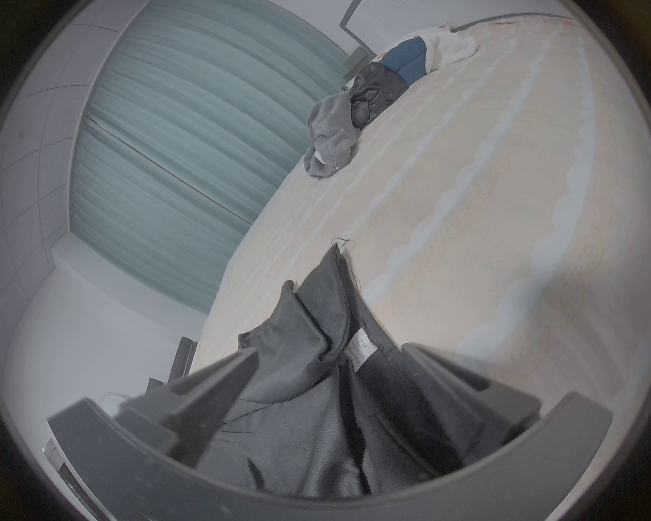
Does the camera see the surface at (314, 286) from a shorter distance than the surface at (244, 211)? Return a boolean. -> True
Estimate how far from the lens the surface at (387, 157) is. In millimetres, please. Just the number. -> 204
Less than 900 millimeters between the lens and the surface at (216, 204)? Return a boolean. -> False
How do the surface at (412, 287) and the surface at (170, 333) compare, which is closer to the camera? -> surface at (412, 287)
